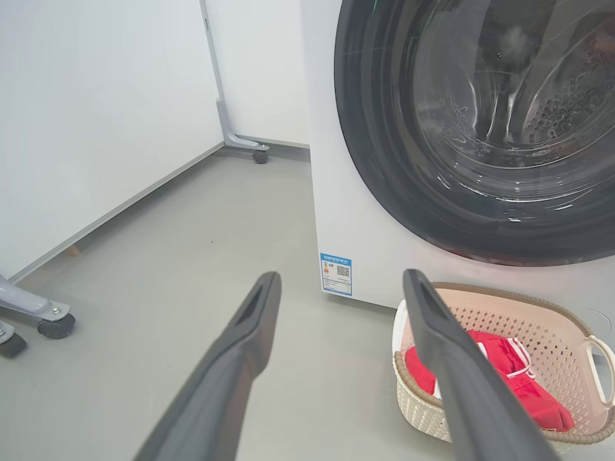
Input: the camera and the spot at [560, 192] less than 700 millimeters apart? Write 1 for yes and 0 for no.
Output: 1
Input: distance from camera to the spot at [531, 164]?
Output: 386 millimeters
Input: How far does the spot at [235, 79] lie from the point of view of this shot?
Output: 992 millimeters
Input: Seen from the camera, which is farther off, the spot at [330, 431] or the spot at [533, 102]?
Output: the spot at [330, 431]
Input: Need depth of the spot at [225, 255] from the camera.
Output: 801 millimeters
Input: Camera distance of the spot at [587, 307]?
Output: 429 millimeters
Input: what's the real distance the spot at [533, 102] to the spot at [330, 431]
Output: 525 millimeters
